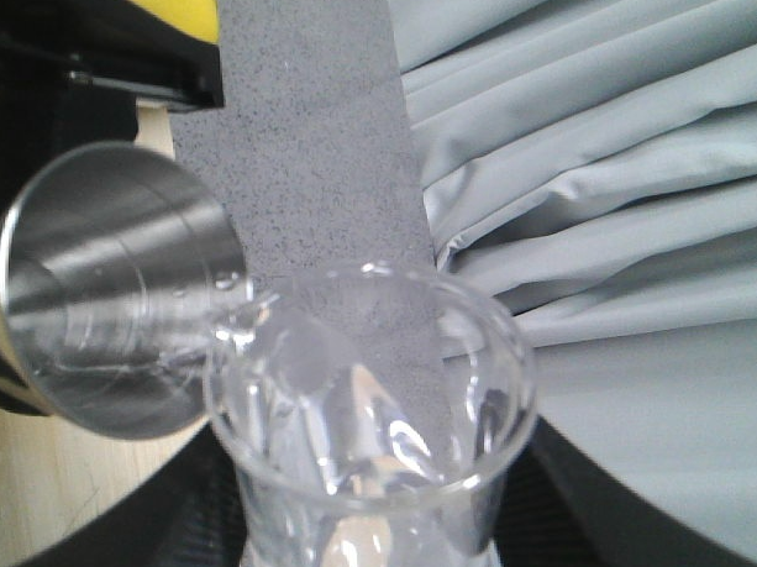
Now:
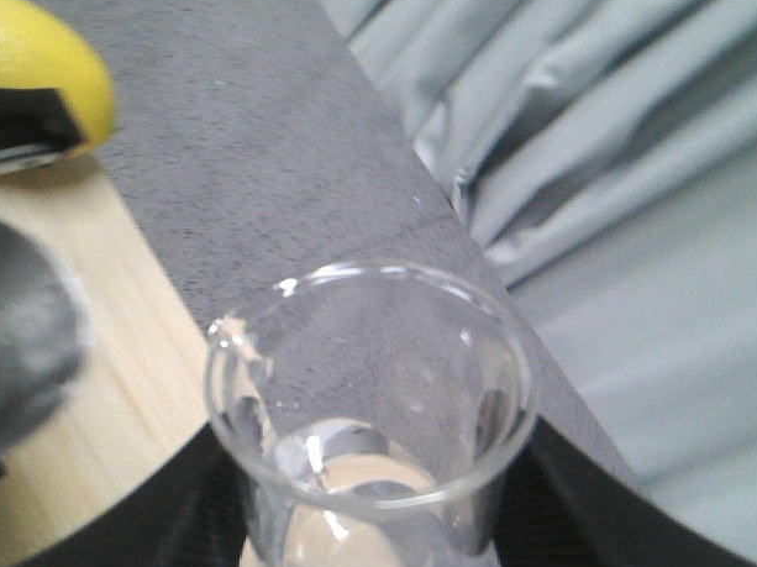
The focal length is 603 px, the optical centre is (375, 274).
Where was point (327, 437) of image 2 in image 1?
moved
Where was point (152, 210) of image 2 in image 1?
[190, 164]
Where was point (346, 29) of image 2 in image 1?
[404, 62]
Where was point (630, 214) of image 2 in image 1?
[588, 337]
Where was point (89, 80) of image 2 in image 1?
[209, 29]
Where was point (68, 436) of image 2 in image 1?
hidden
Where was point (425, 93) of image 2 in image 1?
[454, 153]
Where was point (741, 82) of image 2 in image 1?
[729, 267]
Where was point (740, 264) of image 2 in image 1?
[664, 420]
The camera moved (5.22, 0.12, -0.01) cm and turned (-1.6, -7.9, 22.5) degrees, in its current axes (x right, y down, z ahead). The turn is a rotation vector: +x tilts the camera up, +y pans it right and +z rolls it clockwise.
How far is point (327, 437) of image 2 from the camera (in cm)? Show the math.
Match in image 1: it moved, so can't triangulate
Depth by eye ~ 12.3 cm
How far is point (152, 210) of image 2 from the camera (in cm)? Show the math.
Match in image 1: (190, 164)
Lens distortion: small
Without the rotation = (190, 164) rotated by (1.6, 7.9, -22.5) degrees = (245, 212)
Parallax in x = 245 - 152 = 93 px
Pixels from centre = 245 - 375 = -130 px
Depth = (focal length * move right - pixels from centre * move ahead) / parallax = (603 * 5.22 - (-130) * (-0.01)) / 93 = (3147.66 - 1.3) / 93 = 3146.36 / 93 = 33.8 cm
